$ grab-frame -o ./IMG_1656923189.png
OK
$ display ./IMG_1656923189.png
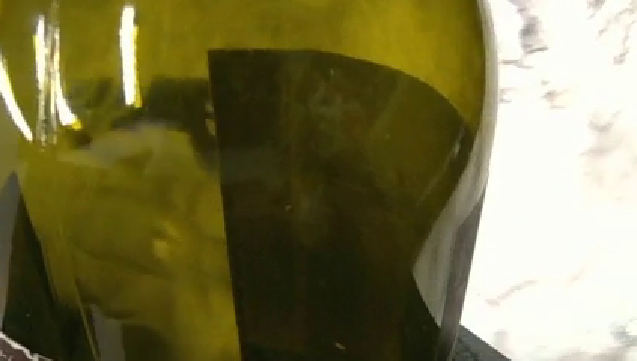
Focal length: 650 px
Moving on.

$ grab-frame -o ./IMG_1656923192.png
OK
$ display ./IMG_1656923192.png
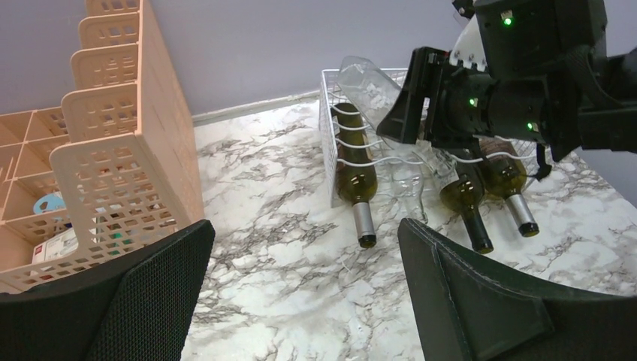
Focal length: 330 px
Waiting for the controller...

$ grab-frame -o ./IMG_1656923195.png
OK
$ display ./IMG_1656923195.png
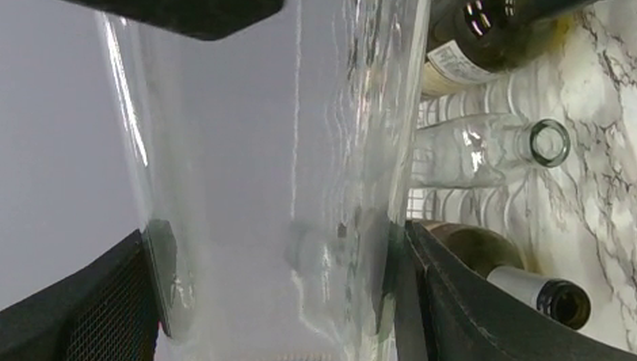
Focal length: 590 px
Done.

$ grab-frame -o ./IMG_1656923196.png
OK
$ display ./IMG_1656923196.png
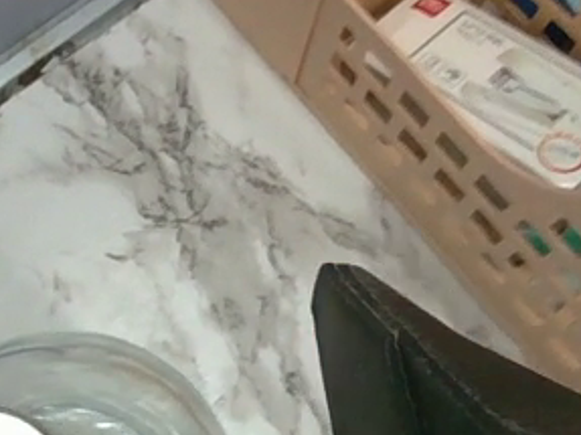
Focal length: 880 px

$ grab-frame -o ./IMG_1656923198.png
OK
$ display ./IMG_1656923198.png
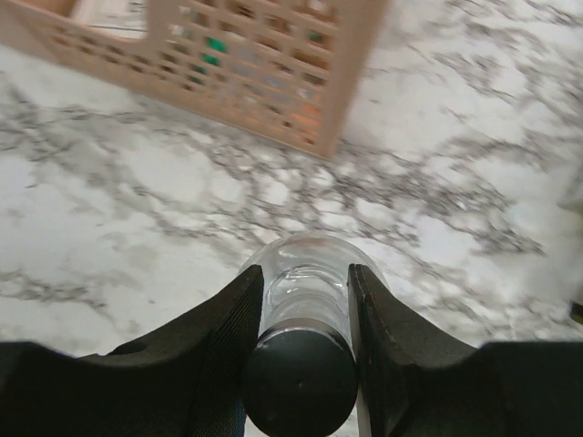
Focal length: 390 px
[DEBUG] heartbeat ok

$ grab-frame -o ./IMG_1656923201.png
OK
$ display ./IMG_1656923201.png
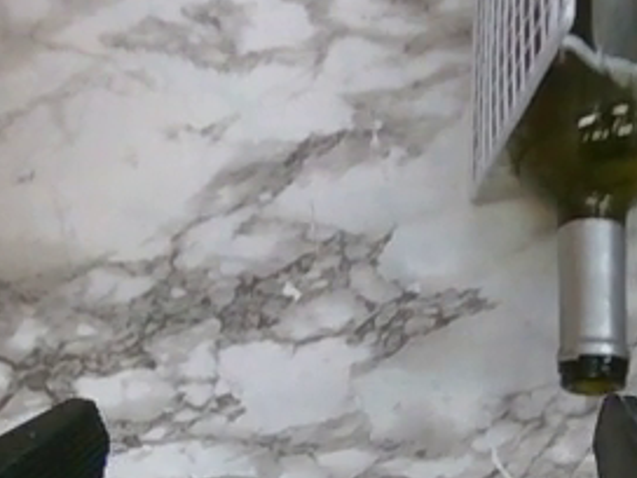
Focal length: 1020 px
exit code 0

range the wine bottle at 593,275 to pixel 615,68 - 9.1 cm
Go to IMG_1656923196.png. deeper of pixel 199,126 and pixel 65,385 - pixel 199,126
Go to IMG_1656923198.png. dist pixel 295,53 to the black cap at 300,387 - 17.8 cm
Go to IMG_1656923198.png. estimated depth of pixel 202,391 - 7.3 cm
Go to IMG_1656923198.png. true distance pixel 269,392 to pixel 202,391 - 3.6 cm
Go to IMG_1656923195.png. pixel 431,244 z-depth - 12.6 cm
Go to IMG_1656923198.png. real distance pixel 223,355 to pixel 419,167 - 31.4 cm
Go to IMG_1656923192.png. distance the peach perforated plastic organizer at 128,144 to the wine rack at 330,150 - 32.2 cm
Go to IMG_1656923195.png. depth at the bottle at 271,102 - 9.3 cm
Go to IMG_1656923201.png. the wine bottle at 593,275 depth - 40.6 cm
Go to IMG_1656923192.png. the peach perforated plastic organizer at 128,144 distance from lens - 31.6 cm
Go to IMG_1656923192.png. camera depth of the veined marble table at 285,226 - 56.3 cm
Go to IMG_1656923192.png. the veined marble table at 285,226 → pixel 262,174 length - 12.5 cm
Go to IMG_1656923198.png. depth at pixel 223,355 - 8.7 cm
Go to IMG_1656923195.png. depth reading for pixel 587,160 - 38.1 cm
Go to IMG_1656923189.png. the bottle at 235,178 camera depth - 6.1 cm
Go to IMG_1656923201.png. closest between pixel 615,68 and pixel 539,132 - pixel 615,68
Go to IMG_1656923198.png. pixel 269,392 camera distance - 10.5 cm
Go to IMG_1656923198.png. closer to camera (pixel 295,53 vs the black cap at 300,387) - the black cap at 300,387
